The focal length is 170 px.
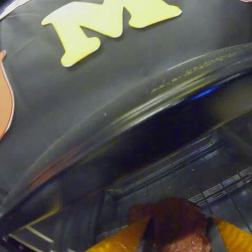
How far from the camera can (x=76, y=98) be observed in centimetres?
47.0

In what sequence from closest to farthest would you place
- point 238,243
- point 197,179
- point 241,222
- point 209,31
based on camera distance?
point 238,243, point 241,222, point 197,179, point 209,31

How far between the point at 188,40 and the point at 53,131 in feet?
1.588

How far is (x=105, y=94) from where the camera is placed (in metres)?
0.460

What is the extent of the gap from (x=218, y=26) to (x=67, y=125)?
0.554m

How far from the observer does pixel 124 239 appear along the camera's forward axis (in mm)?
93

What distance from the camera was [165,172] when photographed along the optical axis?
9.82 inches

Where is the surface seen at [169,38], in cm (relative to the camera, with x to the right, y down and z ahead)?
(9.5, -29.0, 41.4)

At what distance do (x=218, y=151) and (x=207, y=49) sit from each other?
360 mm

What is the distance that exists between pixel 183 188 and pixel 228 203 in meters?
0.070

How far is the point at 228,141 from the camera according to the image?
0.687ft

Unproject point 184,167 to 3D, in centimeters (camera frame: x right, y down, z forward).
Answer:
(8.6, 7.0, 23.8)

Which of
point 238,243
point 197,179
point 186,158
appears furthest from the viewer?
point 186,158

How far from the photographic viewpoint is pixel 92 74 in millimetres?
457

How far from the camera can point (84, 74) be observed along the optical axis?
0.459m

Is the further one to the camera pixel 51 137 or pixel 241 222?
pixel 51 137

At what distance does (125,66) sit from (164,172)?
33.9cm

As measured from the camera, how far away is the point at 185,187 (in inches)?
7.68

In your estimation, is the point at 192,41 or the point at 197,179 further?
the point at 192,41

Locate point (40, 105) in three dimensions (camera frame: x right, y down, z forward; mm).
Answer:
(-274, -84, 481)

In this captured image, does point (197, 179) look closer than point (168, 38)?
Yes

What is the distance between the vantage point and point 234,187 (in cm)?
14.4
